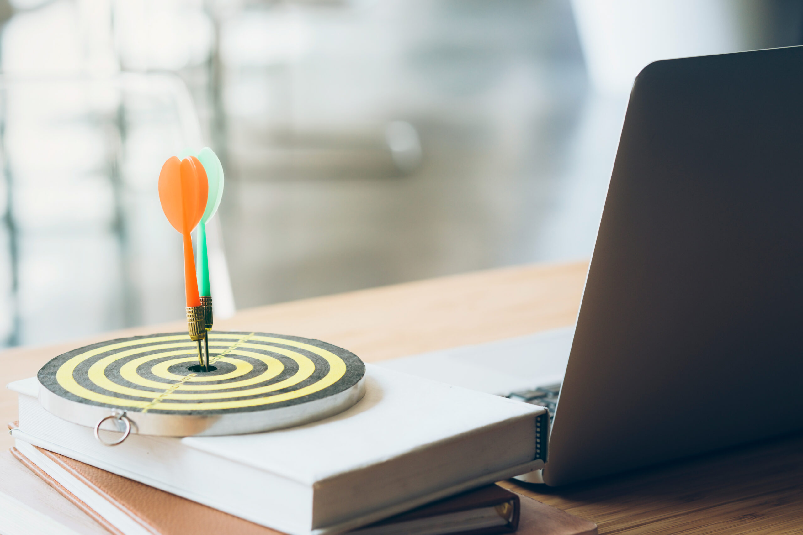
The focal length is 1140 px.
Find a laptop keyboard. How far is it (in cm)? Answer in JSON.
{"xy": [539, 396], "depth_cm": 70.1}
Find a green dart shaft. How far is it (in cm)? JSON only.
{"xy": [202, 261], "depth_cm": 60.1}
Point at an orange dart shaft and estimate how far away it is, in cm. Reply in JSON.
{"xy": [190, 273], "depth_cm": 58.8}
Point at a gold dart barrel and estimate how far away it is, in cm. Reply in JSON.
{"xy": [197, 329], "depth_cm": 58.9}
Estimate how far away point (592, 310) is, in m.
0.58
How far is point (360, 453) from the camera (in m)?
0.51
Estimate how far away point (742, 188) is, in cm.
60.8
